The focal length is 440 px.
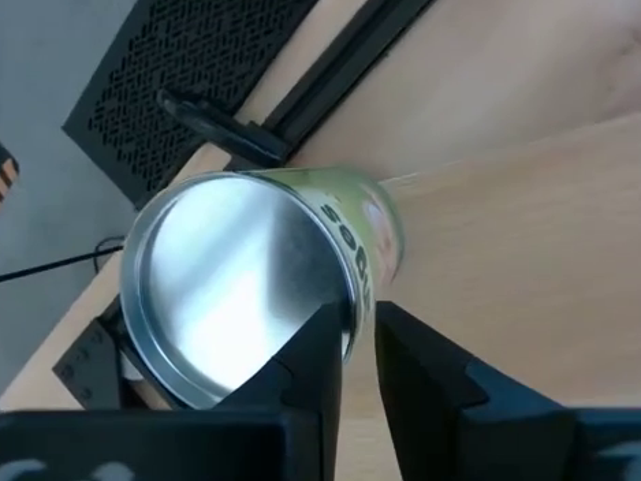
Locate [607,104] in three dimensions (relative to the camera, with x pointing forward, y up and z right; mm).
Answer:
(210, 64, 136)

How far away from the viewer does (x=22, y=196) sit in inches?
51.31

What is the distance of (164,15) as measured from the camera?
0.852 feet

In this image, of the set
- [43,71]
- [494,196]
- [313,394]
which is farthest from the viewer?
[43,71]

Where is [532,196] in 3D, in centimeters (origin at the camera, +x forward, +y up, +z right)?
(18.6, 1.9, 8.9)

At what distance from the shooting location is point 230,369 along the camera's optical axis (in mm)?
132

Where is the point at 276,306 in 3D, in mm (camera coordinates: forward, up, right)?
(127, -19, -13)

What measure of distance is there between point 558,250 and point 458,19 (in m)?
0.12

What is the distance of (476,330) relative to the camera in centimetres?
20.2

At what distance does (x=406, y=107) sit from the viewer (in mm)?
237

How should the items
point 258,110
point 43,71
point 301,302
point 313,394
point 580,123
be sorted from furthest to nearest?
1. point 43,71
2. point 258,110
3. point 580,123
4. point 301,302
5. point 313,394

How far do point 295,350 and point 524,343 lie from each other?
15.5 centimetres

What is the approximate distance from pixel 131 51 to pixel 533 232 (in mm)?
251

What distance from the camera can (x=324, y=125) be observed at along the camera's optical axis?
0.825 ft

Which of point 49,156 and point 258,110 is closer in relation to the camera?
point 258,110

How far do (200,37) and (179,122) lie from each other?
0.05 meters

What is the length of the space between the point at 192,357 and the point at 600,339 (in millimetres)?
167

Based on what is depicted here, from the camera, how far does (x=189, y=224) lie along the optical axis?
0.12 m

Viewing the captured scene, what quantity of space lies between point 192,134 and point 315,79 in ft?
0.27

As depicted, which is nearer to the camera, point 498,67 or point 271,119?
point 498,67

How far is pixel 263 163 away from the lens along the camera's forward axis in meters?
0.24

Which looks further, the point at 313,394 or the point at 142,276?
the point at 142,276

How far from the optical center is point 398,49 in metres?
0.23
